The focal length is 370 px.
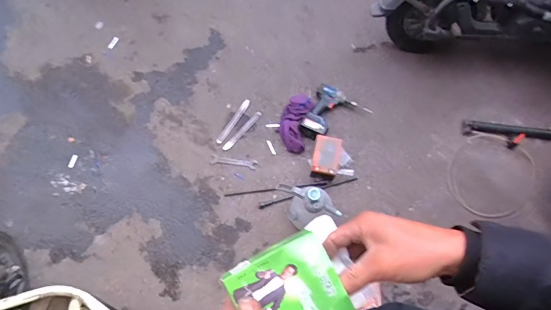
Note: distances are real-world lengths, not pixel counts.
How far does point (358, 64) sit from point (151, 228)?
112.4 centimetres

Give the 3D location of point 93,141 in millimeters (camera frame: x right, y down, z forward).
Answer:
(-763, -57, 1557)

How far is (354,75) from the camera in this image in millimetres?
1640

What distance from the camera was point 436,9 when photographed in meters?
1.452

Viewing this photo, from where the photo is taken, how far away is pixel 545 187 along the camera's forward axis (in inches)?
60.38

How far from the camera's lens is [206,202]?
1.471 meters

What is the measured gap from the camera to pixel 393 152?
1.539 m

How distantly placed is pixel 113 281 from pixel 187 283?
28.4 cm

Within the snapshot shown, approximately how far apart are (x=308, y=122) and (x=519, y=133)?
2.929 feet

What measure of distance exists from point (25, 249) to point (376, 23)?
68.30 inches

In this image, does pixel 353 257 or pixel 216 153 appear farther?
pixel 216 153

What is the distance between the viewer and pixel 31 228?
1440 millimetres

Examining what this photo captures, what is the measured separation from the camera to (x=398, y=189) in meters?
1.498

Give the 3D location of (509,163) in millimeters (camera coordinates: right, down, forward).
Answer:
(985, 34, 1546)

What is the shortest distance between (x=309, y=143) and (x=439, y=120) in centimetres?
60.1

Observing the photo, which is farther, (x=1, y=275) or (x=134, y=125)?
(x=134, y=125)

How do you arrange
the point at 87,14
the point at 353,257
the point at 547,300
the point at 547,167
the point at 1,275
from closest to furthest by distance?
the point at 547,300 < the point at 353,257 < the point at 1,275 < the point at 547,167 < the point at 87,14

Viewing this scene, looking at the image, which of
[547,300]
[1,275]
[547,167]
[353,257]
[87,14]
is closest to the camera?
[547,300]

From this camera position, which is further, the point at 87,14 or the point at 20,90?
the point at 87,14

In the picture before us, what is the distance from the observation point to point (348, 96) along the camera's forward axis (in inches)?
63.11

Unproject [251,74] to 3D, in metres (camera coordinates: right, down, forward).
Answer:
(-0.108, -0.362, 1.667)

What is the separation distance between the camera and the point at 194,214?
1.463m

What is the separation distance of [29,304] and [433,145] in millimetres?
1567
